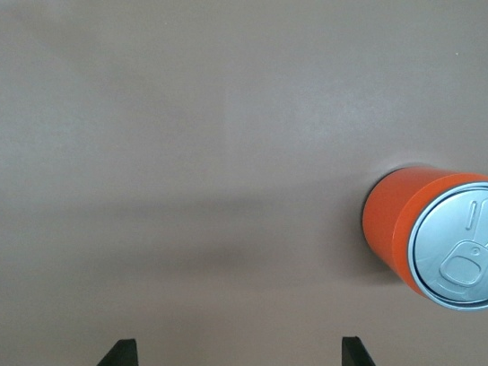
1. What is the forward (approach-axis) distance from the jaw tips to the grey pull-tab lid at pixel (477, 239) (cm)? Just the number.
26.0
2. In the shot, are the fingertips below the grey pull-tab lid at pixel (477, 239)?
yes
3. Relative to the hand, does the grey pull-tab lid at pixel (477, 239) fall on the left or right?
right
